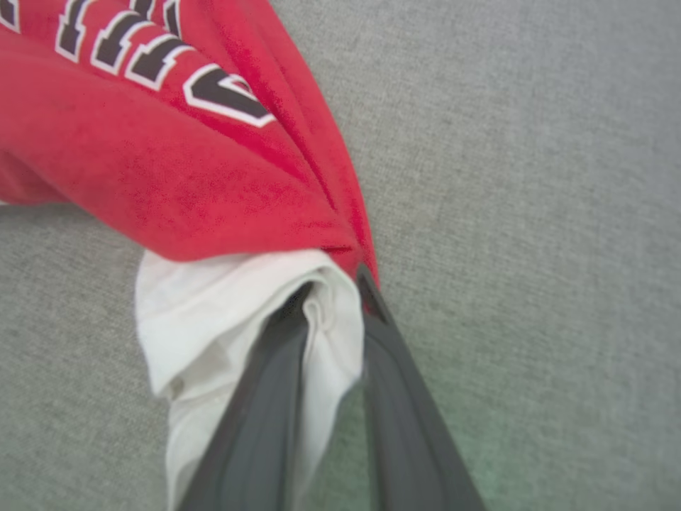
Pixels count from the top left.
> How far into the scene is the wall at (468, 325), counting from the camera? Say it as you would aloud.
Not in frame.
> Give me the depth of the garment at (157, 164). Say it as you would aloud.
Eight centimetres.
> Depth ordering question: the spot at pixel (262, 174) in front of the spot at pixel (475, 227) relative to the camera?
Yes.
